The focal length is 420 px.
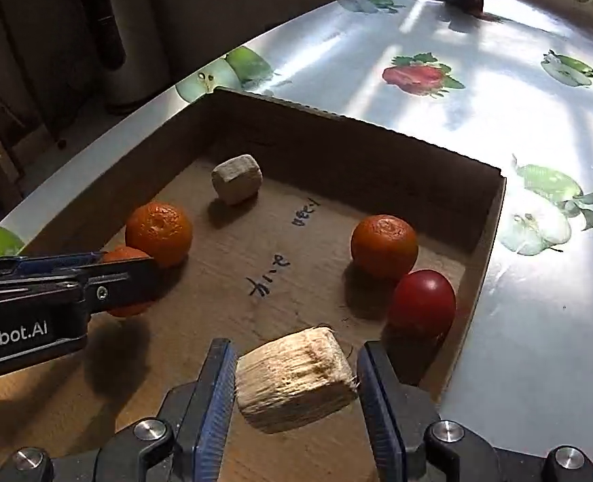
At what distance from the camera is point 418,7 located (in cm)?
47.8

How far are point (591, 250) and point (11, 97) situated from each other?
2063 mm

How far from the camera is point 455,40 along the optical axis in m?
0.402

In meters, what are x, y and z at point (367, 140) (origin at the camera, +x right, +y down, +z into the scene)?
(0.041, -0.058, 0.236)

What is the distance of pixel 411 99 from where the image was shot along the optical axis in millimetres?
321

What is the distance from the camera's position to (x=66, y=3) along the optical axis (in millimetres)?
1427

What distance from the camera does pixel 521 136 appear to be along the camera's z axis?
11.03 inches

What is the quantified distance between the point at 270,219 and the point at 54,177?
156mm

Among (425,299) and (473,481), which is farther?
(425,299)

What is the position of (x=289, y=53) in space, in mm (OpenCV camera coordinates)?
(-7, -179, 370)

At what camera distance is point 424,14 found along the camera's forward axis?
46.2 centimetres

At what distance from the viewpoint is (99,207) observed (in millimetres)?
230

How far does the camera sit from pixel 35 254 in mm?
200

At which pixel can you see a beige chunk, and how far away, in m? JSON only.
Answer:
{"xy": [237, 179], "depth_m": 0.234}

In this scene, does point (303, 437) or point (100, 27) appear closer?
point (303, 437)

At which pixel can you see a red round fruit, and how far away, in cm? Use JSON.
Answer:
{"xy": [424, 303], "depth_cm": 16.9}

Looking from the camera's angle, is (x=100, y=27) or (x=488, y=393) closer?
(x=488, y=393)

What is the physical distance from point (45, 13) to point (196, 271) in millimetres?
1872

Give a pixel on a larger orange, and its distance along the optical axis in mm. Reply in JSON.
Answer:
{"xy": [159, 233], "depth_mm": 201}

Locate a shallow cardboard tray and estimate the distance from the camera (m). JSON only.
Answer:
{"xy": [354, 134], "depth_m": 0.238}

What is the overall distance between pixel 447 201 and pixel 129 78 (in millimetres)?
1842
